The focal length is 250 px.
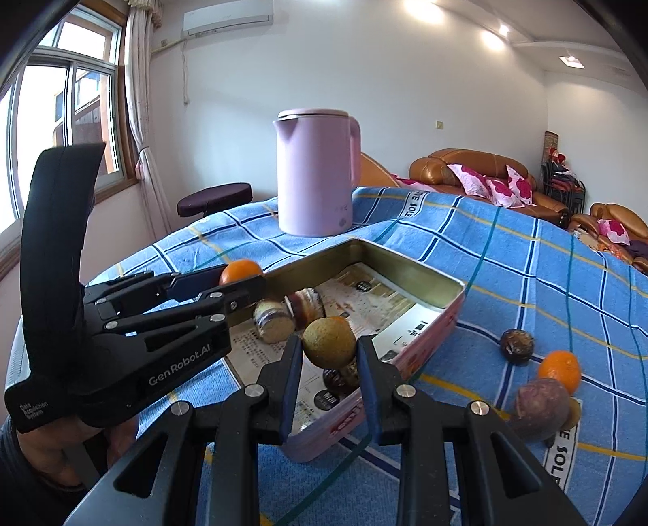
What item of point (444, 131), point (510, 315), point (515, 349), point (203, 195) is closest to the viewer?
point (515, 349)

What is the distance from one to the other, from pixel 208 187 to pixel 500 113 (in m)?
3.56

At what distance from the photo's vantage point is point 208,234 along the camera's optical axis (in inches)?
15.45

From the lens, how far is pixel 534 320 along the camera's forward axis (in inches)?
8.07

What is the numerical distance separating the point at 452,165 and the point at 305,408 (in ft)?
8.16

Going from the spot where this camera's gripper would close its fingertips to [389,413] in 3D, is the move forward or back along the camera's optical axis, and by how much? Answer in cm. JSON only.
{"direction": "back", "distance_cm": 6.0}

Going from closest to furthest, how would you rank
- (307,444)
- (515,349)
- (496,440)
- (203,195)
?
1. (496,440)
2. (307,444)
3. (515,349)
4. (203,195)

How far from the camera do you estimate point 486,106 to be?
2.03 meters

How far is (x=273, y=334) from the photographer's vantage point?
0.21 m

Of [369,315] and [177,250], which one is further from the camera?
[177,250]

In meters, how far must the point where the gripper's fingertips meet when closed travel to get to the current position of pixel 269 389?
0.05

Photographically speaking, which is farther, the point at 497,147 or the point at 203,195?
the point at 497,147

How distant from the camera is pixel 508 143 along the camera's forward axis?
91.08 inches

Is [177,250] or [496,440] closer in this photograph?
[496,440]

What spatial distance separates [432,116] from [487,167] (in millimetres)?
825

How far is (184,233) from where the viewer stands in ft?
1.28

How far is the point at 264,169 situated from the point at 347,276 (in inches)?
81.75

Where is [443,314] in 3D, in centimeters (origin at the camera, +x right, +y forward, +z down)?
(8.8, 17.2, 2.7)

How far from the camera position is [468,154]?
211.0 cm

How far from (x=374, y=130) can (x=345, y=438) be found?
248.6 cm

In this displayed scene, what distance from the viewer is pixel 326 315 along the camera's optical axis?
9.78 inches

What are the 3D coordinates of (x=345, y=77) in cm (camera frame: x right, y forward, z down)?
(17.2, 172.5, -184.4)

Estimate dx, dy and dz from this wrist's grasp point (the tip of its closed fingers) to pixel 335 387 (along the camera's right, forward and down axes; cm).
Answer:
(0.5, 3.5, 4.0)

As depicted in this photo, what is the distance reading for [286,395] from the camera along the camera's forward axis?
0.259 ft

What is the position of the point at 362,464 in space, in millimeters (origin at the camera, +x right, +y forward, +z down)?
(22, 123, 117)

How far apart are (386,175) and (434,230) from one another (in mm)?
857

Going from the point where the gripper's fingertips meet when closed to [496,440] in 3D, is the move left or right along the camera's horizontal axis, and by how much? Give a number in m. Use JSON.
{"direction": "right", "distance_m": 0.050}
